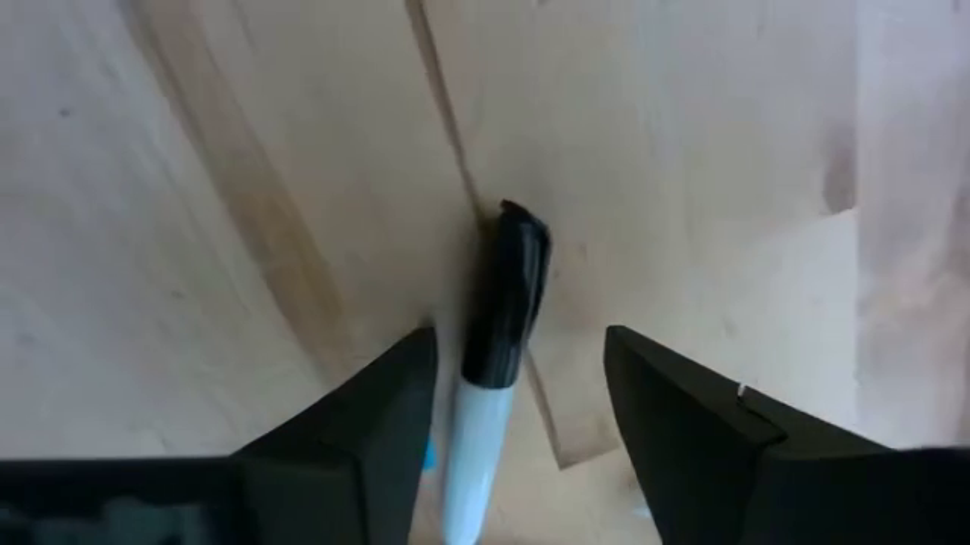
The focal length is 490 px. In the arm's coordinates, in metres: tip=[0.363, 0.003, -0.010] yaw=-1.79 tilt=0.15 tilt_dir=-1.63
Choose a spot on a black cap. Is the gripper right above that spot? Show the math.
Black cap: at (497, 327)
Going straight down, the gripper lands at: (529, 352)
Offset right in the picture ≈ -0.008 m
Offset up in the picture ≈ 0.009 m
Picture right, in the arm's axes = (cos(yaw), sin(yaw)) = (cos(-1.79), sin(-1.79)) = (-0.217, -0.976)
Picture up, in the arm's axes = (-sin(yaw), cos(yaw)) = (0.976, -0.217)
Move = offset right * picture right + offset up * picture up = -0.008 * (-0.217, -0.976) + 0.009 * (0.976, -0.217) = (0.011, 0.006) m
Goal = tip + move = (0.363, 0.003) + (0.011, 0.006) = (0.374, 0.009) m
Length of the move = sqrt(0.011^2 + 0.006^2) = 0.013 m
Lined up (within 0.02 m)? 0.013 < 0.02, so yes
